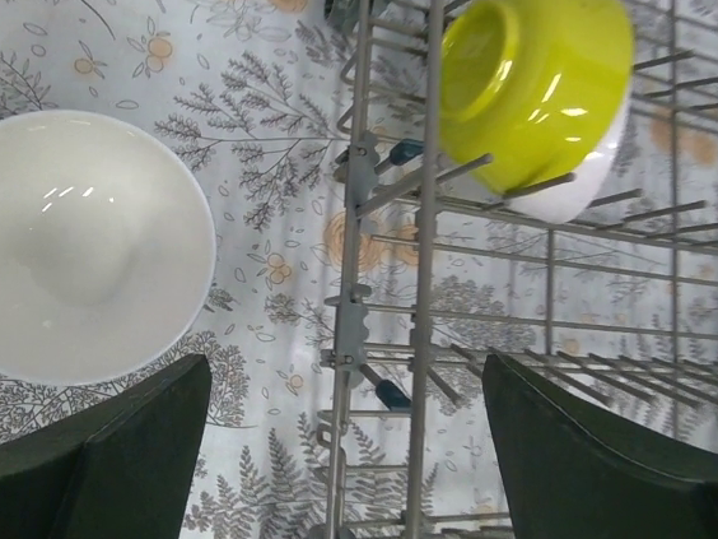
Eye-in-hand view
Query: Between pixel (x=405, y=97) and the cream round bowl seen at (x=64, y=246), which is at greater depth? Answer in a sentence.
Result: Between pixel (x=405, y=97) and the cream round bowl seen at (x=64, y=246), the more distant from the lens is pixel (x=405, y=97).
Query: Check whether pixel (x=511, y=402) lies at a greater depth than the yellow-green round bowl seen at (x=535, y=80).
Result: no
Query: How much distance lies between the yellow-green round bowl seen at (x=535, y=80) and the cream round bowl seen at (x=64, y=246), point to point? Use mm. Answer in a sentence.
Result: The distance from the yellow-green round bowl seen at (x=535, y=80) to the cream round bowl seen at (x=64, y=246) is 235 millimetres.
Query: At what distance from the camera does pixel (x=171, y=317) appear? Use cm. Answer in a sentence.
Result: The camera sees pixel (x=171, y=317) at a depth of 24.7 centimetres.
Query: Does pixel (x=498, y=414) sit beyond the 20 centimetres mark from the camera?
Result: no
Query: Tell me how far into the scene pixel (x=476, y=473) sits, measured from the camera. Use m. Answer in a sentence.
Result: The range from the camera to pixel (x=476, y=473) is 0.355 metres.
